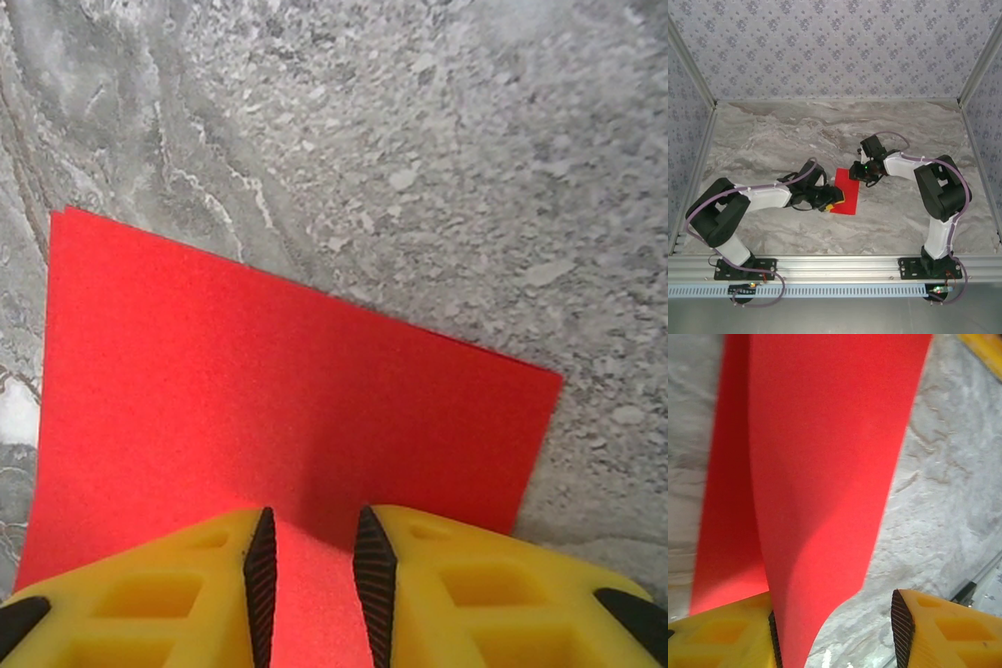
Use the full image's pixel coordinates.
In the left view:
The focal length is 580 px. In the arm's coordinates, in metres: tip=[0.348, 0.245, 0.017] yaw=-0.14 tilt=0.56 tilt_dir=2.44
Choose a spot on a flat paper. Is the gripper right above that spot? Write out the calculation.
Flat paper: at (283, 384)
Spot straight below the gripper: (328, 523)
Gap right in the image ~ -0.007 m
Gap up in the image ~ 0.023 m
Image right, in the arm's axes = (cos(yaw), sin(yaw)) = (cos(-0.14), sin(-0.14)) = (0.990, -0.140)
Image up, in the arm's axes = (-sin(yaw), cos(yaw)) = (0.140, 0.990)
Move = gap right * image right + gap up * image up = -0.007 * (0.990, -0.140) + 0.023 * (0.140, 0.990) = (-0.004, 0.024) m
New position = tip + move = (0.348, 0.245) + (-0.004, 0.024) = (0.344, 0.269) m
Length of the move = sqrt((-0.004)**2 + 0.024**2) = 0.024 m
Lined up (within 0.02 m)? 0.024 >= 0.02, so no
